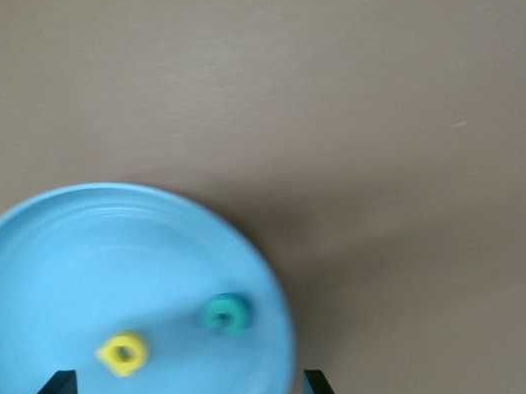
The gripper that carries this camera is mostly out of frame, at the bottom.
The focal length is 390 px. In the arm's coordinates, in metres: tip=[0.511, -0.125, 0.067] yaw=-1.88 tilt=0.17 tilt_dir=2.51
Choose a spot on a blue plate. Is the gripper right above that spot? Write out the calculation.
Blue plate: pixel (89, 263)
Going straight down, the gripper lands at: (203, 310)
Gap right in the picture ≈ -0.067 m
Gap up in the picture ≈ 0.028 m
Picture right, in the arm's axes = (cos(yaw), sin(yaw)) = (cos(-1.88), sin(-1.88)) = (-0.304, -0.953)
Picture up, in the arm's axes = (-sin(yaw), cos(yaw)) = (0.953, -0.304)
Move = gap right × picture right + gap up × picture up = -0.067 × (-0.304, -0.953) + 0.028 × (0.953, -0.304) = (0.047, 0.055) m
New position = tip + move = (0.511, -0.125) + (0.047, 0.055) = (0.558, -0.070) m
Distance to move = √(0.047² + 0.055²) = 0.072 m
Lined up (within 0.02 m)? 0.072 ≥ 0.02, so no
